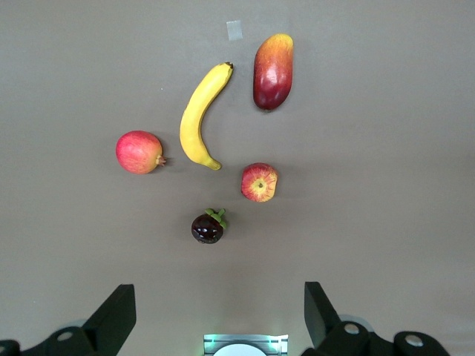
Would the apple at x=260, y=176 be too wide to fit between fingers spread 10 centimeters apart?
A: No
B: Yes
A
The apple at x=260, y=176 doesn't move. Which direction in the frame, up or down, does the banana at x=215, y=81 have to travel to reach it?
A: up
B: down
B
